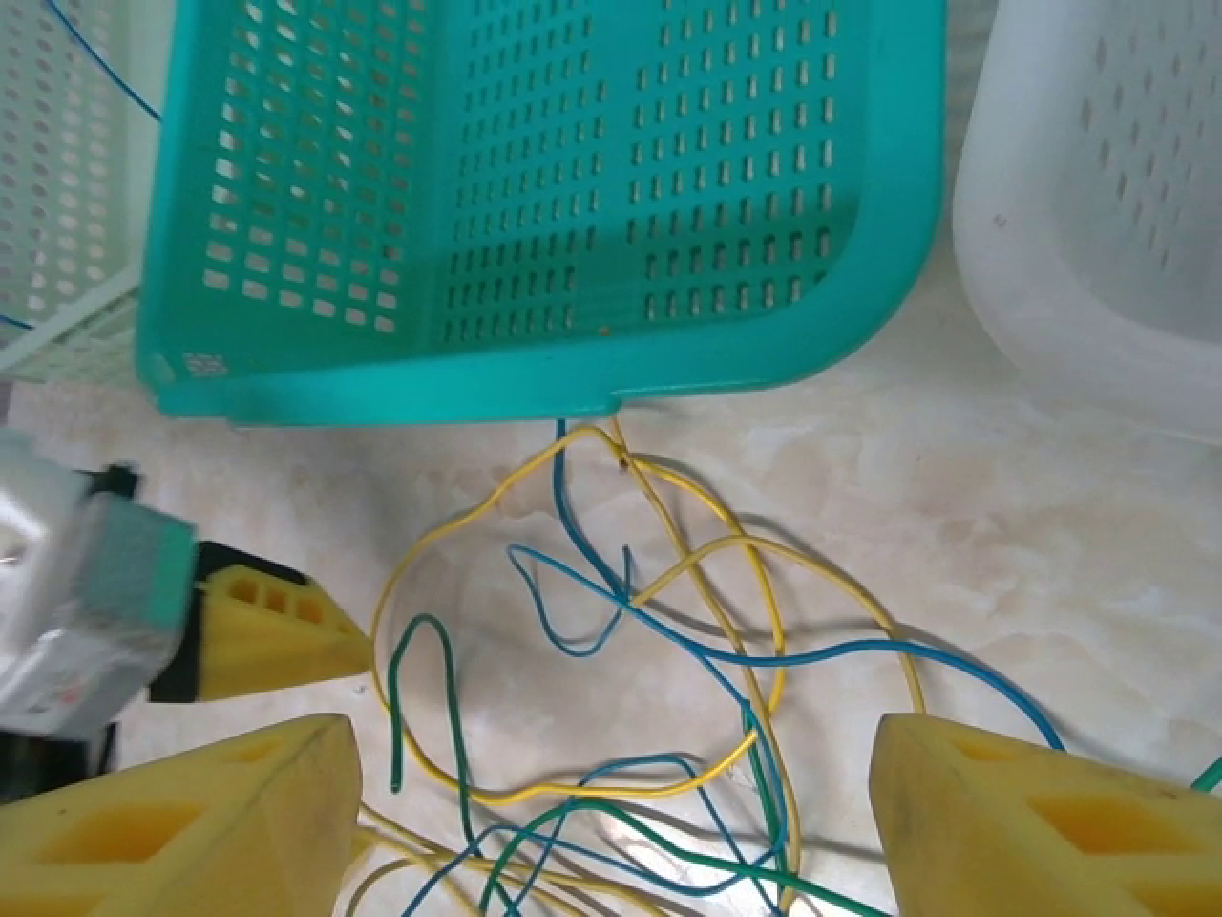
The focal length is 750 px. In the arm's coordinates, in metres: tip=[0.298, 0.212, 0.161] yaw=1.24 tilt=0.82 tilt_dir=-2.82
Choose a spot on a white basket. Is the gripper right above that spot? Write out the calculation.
White basket: pixel (1089, 195)
Spot straight below the gripper: (891, 658)
Error right in the picture ≈ 0.058 m
Error up in the picture ≈ 0.089 m
Picture right, in the arm's axes = (cos(yaw), sin(yaw)) = (cos(1.24), sin(1.24)) = (0.325, 0.946)
Picture up, in the arm's axes = (-sin(yaw), cos(yaw)) = (-0.946, 0.325)
Move = error right × picture right + error up × picture up = 0.058 × (0.325, 0.946) + 0.089 × (-0.946, 0.325) = (-0.065, 0.084) m
New position = tip + move = (0.298, 0.212) + (-0.065, 0.084) = (0.233, 0.296) m
Distance to move = √((-0.065)² + 0.084²) = 0.106 m
Lined up (within 0.02 m)? 0.106 ≥ 0.02, so no
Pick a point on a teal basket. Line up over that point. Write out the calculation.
Teal basket: pixel (461, 209)
Spot straight below the gripper: (891, 658)
Error right in the picture ≈ -0.167 m
Error up in the picture ≈ 0.186 m
Picture right, in the arm's axes = (cos(yaw), sin(yaw)) = (cos(1.24), sin(1.24)) = (0.325, 0.946)
Picture up, in the arm's axes = (-sin(yaw), cos(yaw)) = (-0.946, 0.325)
Move = error right × picture right + error up × picture up = -0.167 × (0.325, 0.946) + 0.186 × (-0.946, 0.325) = (-0.230, -0.098) m
New position = tip + move = (0.298, 0.212) + (-0.230, -0.098) = (0.068, 0.114) m
Distance to move = √((-0.230)² + (-0.098)²) = 0.250 m
Lined up to begin with (within 0.02 m)? 0.250 ≥ 0.02, so no
